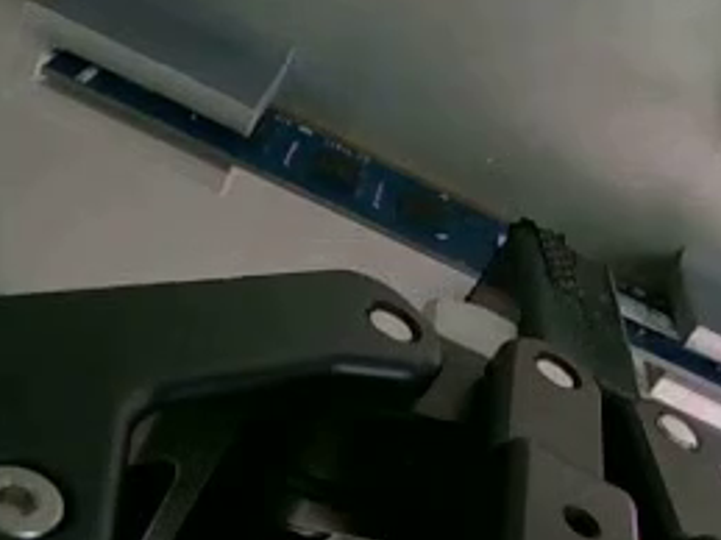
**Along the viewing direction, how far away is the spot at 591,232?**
Close to 192mm.

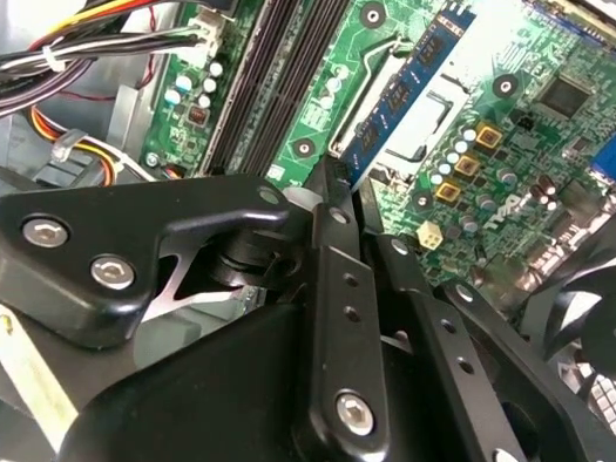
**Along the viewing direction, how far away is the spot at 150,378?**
Close to 65mm.

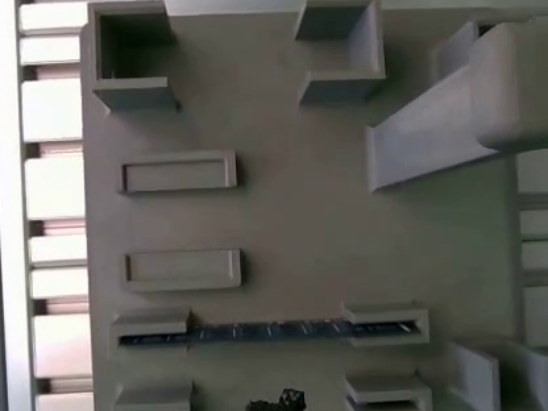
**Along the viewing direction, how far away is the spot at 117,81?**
Close to 217mm.

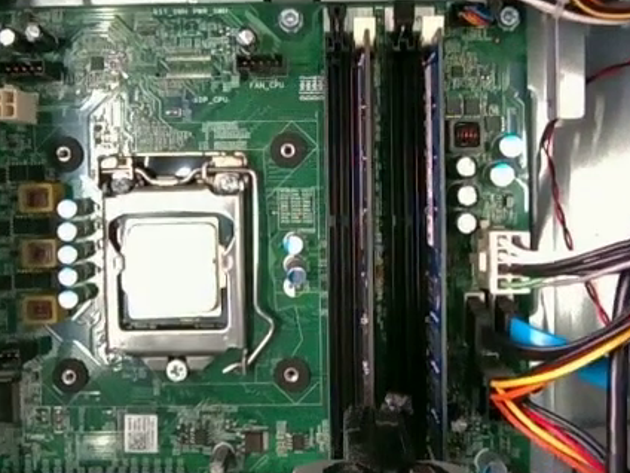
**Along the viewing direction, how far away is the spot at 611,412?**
Close to 152mm.

